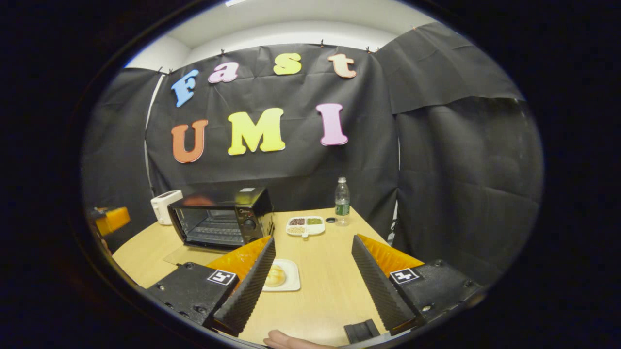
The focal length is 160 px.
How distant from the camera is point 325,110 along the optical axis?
0.886 m

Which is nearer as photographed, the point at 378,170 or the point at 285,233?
the point at 285,233

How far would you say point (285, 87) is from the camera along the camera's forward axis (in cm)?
85.0

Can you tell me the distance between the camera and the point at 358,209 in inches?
37.90

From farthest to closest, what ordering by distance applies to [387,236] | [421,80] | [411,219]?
1. [387,236]
2. [411,219]
3. [421,80]

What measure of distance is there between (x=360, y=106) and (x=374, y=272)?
104.9 cm

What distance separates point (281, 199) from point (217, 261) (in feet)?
2.724

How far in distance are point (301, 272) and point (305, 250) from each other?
0.355 feet

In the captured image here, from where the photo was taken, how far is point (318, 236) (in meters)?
0.549

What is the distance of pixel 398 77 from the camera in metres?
0.709

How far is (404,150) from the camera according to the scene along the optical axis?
826 millimetres

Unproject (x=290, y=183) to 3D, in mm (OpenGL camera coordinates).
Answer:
(-124, -44, -908)

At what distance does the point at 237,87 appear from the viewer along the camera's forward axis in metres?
0.797

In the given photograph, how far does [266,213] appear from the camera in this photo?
0.531 meters

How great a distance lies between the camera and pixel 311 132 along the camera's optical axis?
89.6 centimetres

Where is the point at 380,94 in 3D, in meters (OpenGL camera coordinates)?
(0.476, 0.660, -0.874)

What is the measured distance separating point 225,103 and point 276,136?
1.513ft

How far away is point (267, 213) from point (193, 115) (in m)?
0.925

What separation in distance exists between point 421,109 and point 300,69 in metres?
0.838

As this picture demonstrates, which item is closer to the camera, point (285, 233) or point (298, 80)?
point (285, 233)

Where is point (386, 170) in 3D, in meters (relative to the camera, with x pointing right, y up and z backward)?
(0.479, 0.051, -0.924)

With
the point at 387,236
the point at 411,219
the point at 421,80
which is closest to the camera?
the point at 421,80

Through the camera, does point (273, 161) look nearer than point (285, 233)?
No
